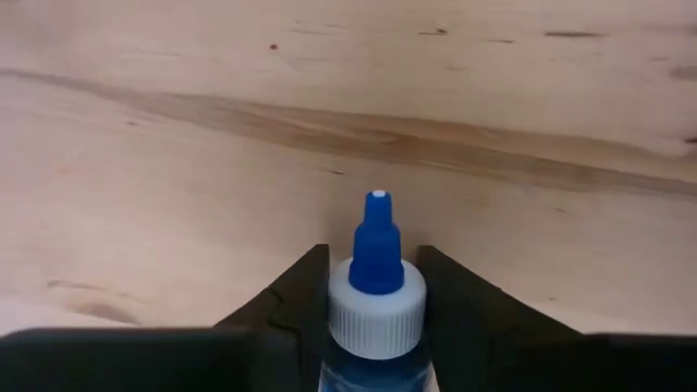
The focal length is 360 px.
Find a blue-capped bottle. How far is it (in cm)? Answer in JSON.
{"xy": [375, 285], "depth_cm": 8.3}
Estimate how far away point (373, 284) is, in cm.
8.3
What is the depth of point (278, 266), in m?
0.112
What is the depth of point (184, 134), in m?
0.099
